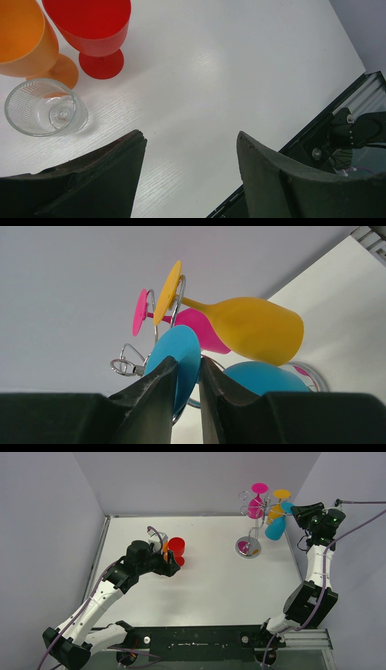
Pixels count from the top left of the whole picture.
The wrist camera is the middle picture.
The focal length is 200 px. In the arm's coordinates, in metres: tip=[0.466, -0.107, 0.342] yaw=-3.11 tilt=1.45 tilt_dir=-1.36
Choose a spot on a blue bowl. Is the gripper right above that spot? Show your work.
Blue bowl: pixel (266, 378)
Where the gripper would land: (267, 377)
Gap right in the picture ≈ -0.002 m
Gap up in the picture ≈ -0.001 m
Picture right, in the arm's axes = (cos(yaw), sin(yaw)) = (cos(-3.11), sin(-3.11)) = (-1.000, -0.032)
Picture up, in the arm's axes = (-sin(yaw), cos(yaw)) = (0.032, -1.000)
Move = gap right × picture right + gap up × picture up = -0.002 × (-1.000, -0.032) + (-0.001) × (0.032, -1.000) = (0.002, 0.001) m
Target = tip + move = (0.466, -0.107) + (0.002, 0.001) = (0.468, -0.106) m
Distance to move = √(0.002² + 0.001²) = 0.002 m
Lined up (within 0.02 m)? 0.002 < 0.02, so yes
